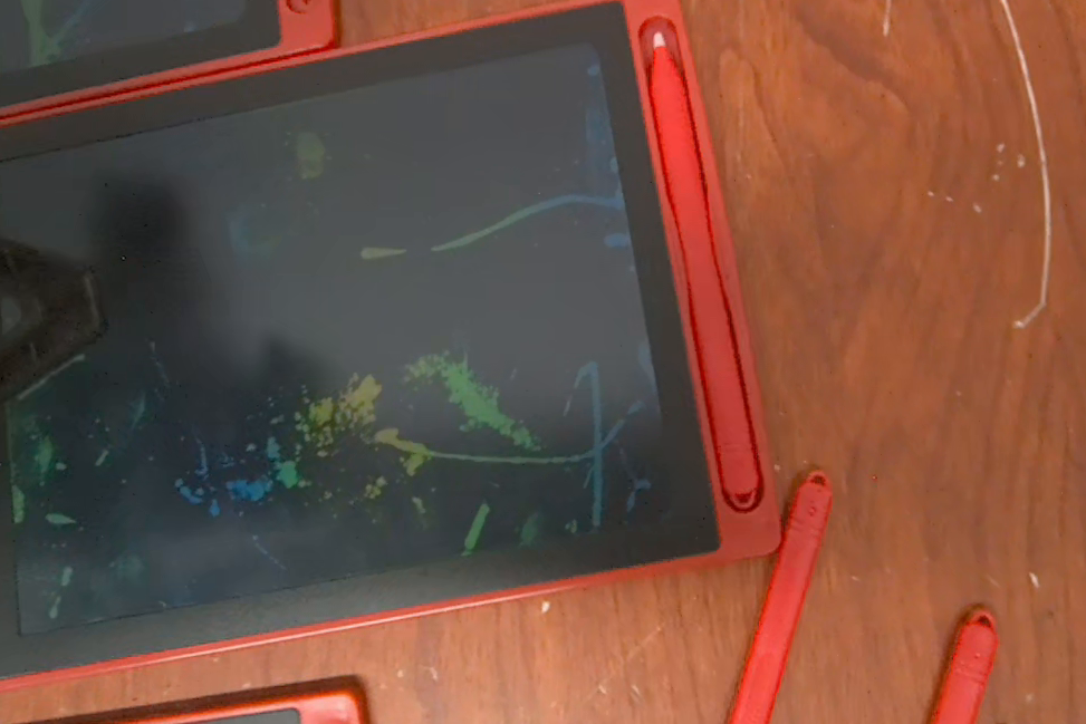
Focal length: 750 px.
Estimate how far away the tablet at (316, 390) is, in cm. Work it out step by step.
True size ≈ 14.1 cm
Edges: (261, 68), (357, 622)
Size in pixels = √((357 − 261)² + (622 − 68)²) = 562 px
Depth = focal length × true size / size in pixels = 750 × 14.1 / 562 = 18.8 cm
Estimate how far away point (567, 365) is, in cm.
19.2
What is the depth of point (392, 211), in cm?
20.0
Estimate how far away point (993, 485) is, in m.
0.184
